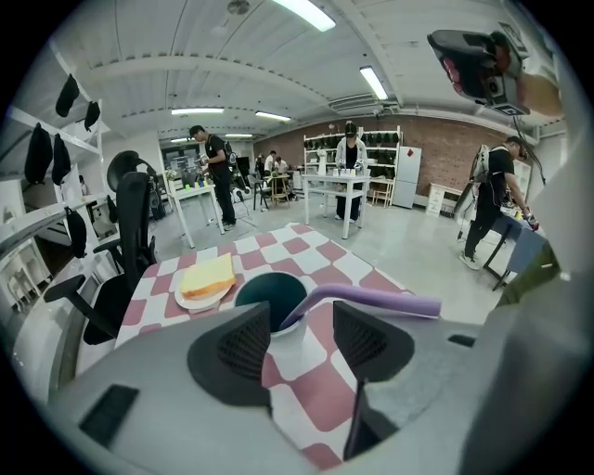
Operator: how far past the spot at (171, 250) is the spot at (239, 152), depth-wise
(A) 11.5 ft
(B) 7.3 ft
(C) 4.7 ft
Robot: (A)
Operator: The spot at (171, 250) from the spot at (213, 168), distance?
(A) 2.6 ft
(B) 4.3 ft
Robot: (B)
Operator: At what distance from the camera does the spot at (413, 274) appear?
(A) 7.1 ft
(B) 13.0 ft
(C) 3.9 ft
Robot: (C)
Operator: Which is nearer in depth, the spot at (316, 142) or the spot at (213, 168)?
(A) the spot at (316, 142)
(B) the spot at (213, 168)
Robot: (B)
Operator: Work out how far the spot at (239, 152) is from the spot at (316, 142).
(A) 10.8 ft
(B) 46.2 ft
(C) 22.3 ft
Robot: (A)
Operator: Would you say the spot at (210, 227) or the spot at (351, 237) is farther from the camera?
(A) the spot at (210, 227)
(B) the spot at (351, 237)
Robot: (A)
